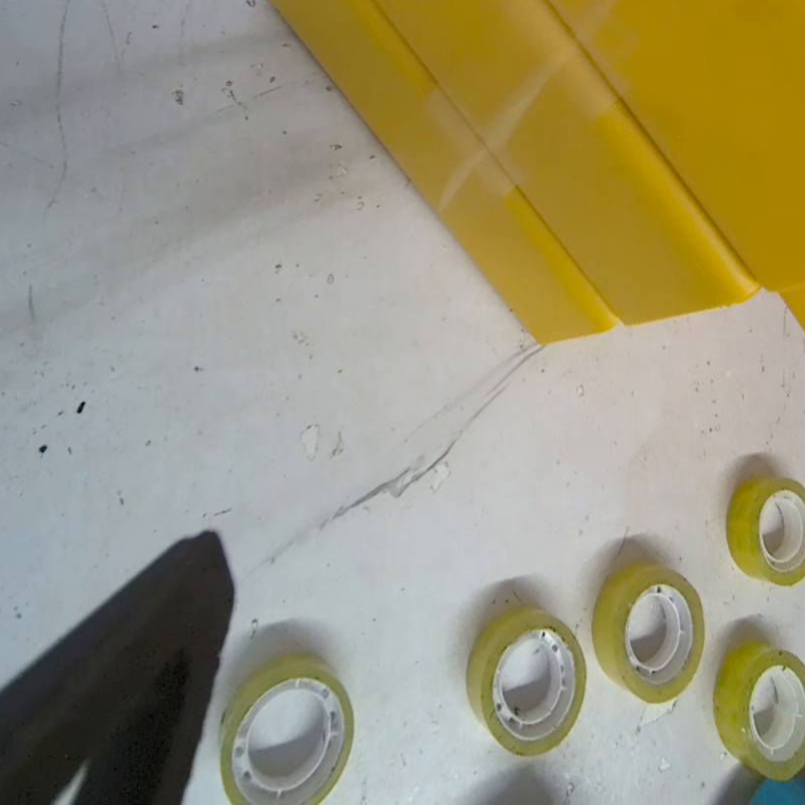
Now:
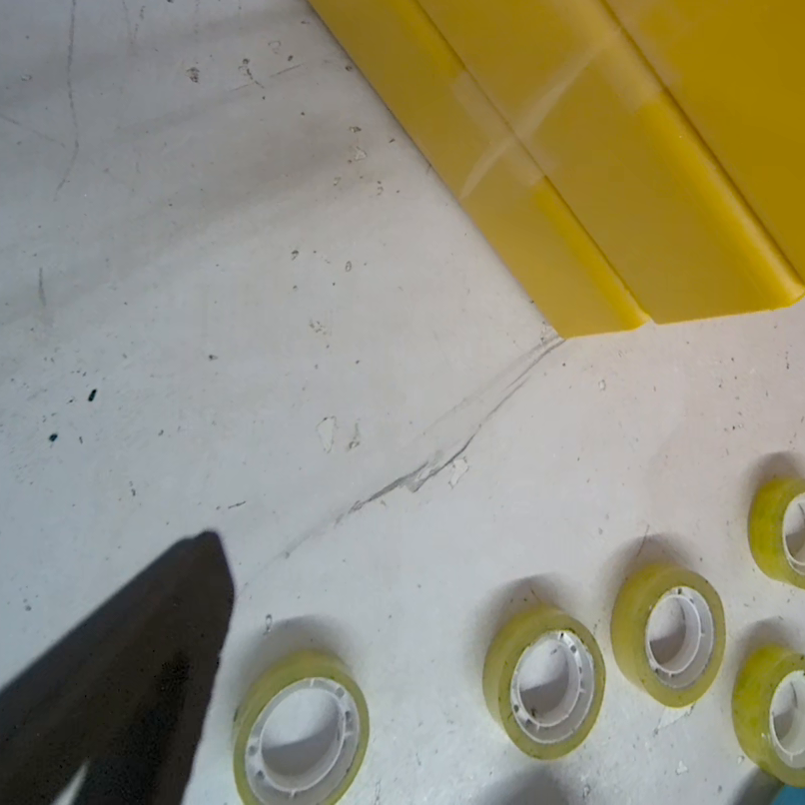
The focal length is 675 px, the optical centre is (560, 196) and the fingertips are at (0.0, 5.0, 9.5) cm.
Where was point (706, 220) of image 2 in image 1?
[663, 222]
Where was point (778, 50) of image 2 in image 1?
[716, 60]
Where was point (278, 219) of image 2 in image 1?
[261, 234]
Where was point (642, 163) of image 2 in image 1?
[603, 170]
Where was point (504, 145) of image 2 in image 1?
[477, 158]
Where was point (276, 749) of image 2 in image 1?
[262, 750]
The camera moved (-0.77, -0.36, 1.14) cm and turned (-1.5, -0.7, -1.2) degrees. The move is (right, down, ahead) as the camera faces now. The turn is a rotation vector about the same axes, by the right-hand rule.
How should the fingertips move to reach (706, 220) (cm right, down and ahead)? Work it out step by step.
Match in image 1: (663, 222)
Lens distortion: small
Corrected for the turn = (663, 222) rotated by (1.5, 0.7, 1.2) degrees = (671, 207)
Parallax in x = 671 - 706 = -35 px
Pixels from centre = 671 - 560 = 111 px
Depth = (focal length * move right - pixels from centre * move ahead) / parallax = (675 * (-0.77) - 111 * 1.14) / (-35) = (-519.75 - 126.54) / (-35) = -646.29 / (-35) = 18.5 cm
Right of the camera = (x - centre x) * depth / focal length = (706 - 560) * 18.5 / 675 = 4.0 cm
Down from the camera = (y - centre y) * depth / focal length = (220 - 196) * 18.5 / 675 = 0.7 cm
From the fingertips = (right, down, depth) - fingertips = (4.0, 0.7, 18.5) - (0.0, 5.0, 9.5) = (4.0, -4.3, 9.0) cm
Would closing now pinch that exact spot? no
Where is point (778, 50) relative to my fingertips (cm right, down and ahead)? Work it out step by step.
Match in image 1: (716, 60)
Lens distortion: small
Corrected for the turn = (716, 60) rotated by (1.5, 0.7, 1.2) degrees = (729, 45)
Parallax in x = 729 - 778 = -49 px
Pixels from centre = 729 - 560 = 169 px
Depth = (focal length * move right - pixels from centre * move ahead) / parallax = (675 * (-0.77) - 169 * 1.14) / (-49) = (-519.75 - 192.66) / (-49) = -712.41 / (-49) = 14.5 cm
Right of the camera ~ 4.7 cm
Down from the camera ~ -3.0 cm
From the fingertips = (right, down, depth) - fingertips = (4.7, -3.0, 14.5) - (0.0, 5.0, 9.5) = (4.7, -8.0, 5.0) cm
Would closing now pinch that exact spot? no
